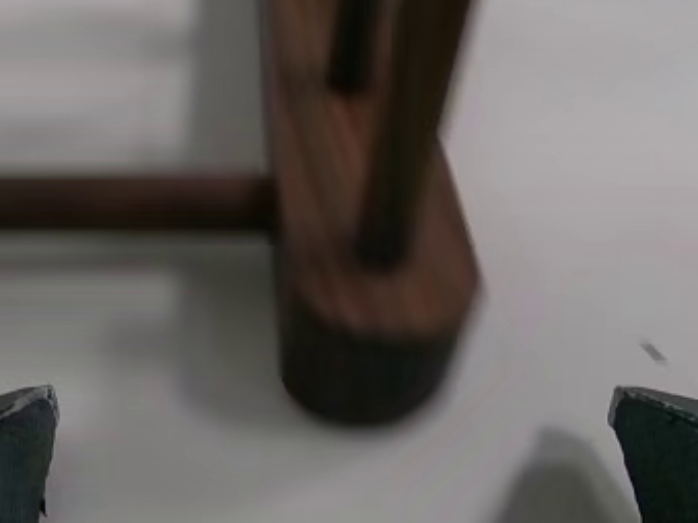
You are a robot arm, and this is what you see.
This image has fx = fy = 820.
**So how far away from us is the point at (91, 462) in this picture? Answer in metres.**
0.101

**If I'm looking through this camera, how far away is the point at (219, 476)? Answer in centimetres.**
10.2

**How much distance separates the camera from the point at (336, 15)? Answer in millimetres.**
120

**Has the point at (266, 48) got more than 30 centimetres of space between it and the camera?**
No

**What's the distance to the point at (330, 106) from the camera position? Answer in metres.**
0.127

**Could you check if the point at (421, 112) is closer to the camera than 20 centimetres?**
Yes

